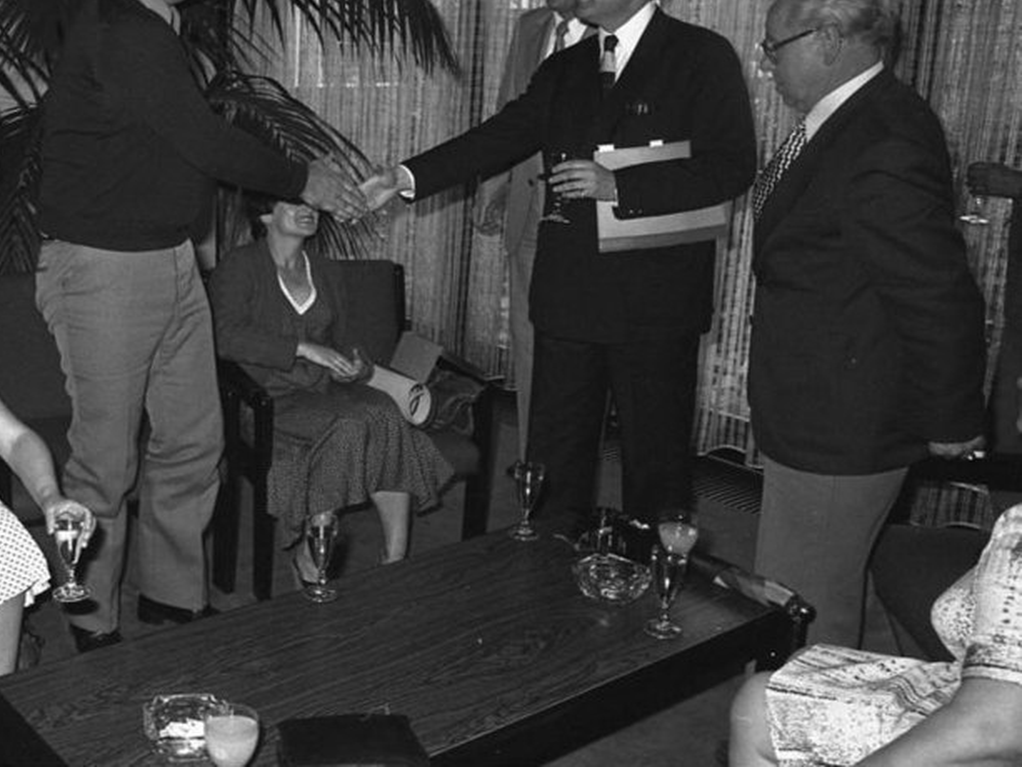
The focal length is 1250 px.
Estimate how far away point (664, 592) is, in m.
2.342
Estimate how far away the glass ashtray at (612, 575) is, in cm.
250.6
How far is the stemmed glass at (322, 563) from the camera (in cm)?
242.8
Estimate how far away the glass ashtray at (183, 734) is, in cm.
188.7
